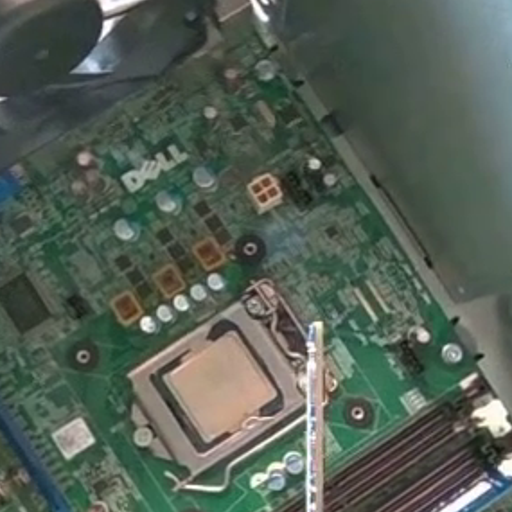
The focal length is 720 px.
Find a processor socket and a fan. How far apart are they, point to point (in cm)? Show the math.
Processor socket: pixel (216, 396), depth ≈ 26.5 cm
Fan: pixel (0, 36), depth ≈ 16.1 cm
Gap in the image plane ≈ 10.1 cm
Depth gap = 26.5 - 16.1 = 10.4 cm
Distance = √(gap in the image plane² + depth gap²) = √(10.1² + 10.4²) = 14.5 cm
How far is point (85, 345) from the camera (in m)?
0.269
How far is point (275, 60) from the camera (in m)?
0.281
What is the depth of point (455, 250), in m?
0.255
